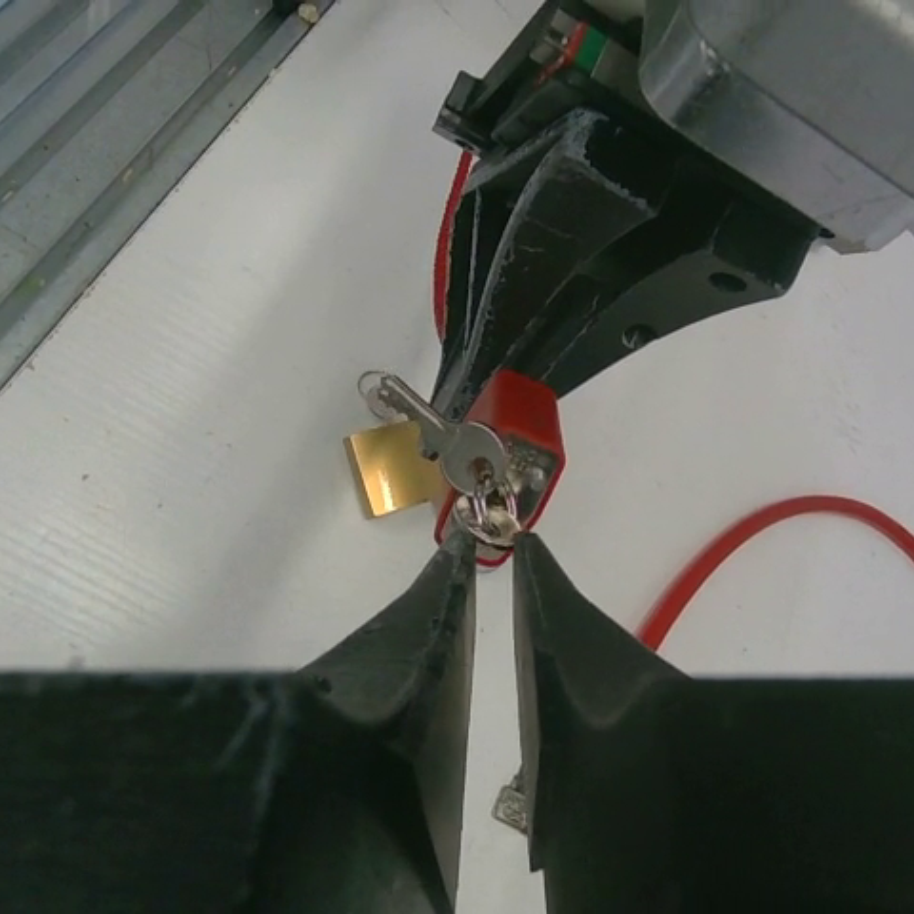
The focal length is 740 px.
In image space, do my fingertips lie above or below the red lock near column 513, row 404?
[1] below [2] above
1

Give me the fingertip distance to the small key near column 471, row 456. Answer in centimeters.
2.0 centimeters.

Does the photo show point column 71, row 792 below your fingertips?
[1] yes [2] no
1

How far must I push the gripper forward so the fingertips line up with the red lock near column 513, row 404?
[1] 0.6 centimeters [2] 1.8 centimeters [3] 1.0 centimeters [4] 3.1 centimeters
4

